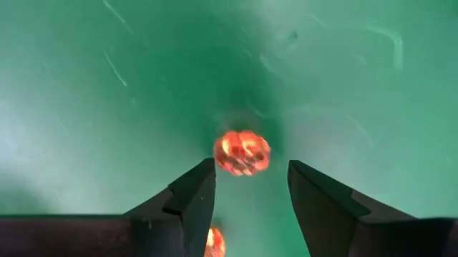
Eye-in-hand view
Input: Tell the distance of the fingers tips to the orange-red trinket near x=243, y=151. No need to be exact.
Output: around 0.01 m
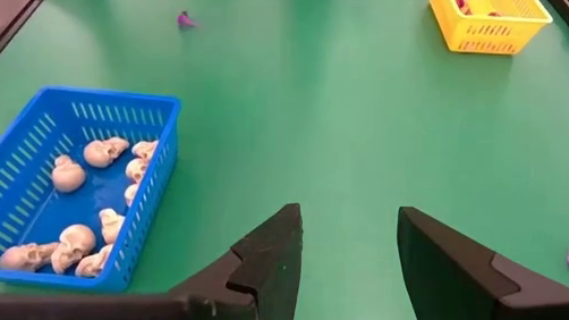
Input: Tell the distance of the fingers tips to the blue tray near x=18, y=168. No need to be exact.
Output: around 0.27 m
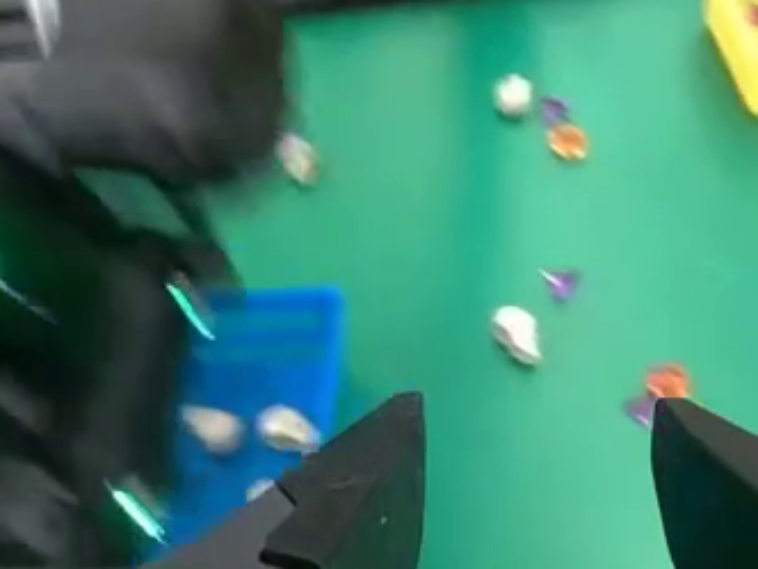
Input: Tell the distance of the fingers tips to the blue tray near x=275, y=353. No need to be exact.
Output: around 0.34 m
